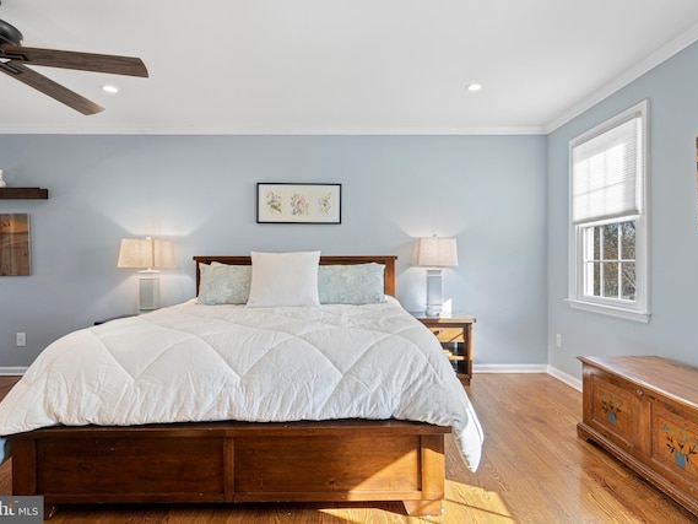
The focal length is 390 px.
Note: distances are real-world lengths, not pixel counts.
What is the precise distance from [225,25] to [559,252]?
329 centimetres

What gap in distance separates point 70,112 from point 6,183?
109 cm

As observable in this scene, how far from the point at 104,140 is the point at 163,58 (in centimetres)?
177

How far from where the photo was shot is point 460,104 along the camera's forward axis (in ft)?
10.7

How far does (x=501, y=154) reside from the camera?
12.6 ft

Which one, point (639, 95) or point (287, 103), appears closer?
point (639, 95)

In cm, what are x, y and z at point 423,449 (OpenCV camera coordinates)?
(32, 81, 166)

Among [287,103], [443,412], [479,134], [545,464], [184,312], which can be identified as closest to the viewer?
[443,412]

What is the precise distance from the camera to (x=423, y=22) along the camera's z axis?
2.12 m

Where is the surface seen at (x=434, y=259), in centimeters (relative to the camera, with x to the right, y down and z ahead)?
(79, -2, 356)

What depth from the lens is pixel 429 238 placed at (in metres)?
3.63

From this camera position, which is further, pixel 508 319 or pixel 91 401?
pixel 508 319

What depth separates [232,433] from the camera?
64.6 inches

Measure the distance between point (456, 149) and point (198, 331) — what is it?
3020 mm

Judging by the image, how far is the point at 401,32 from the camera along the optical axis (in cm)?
221

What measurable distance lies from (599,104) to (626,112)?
1.19 ft

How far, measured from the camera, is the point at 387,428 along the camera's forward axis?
1.65 m

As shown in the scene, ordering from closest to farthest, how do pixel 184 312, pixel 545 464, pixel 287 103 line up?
pixel 545 464, pixel 184 312, pixel 287 103

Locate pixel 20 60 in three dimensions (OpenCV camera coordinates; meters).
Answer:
(-1.58, -0.97, 1.86)

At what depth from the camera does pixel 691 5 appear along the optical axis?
2.00 m

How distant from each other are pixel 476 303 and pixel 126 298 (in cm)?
346

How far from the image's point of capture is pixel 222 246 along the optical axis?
3842 millimetres

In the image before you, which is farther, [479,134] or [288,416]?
[479,134]
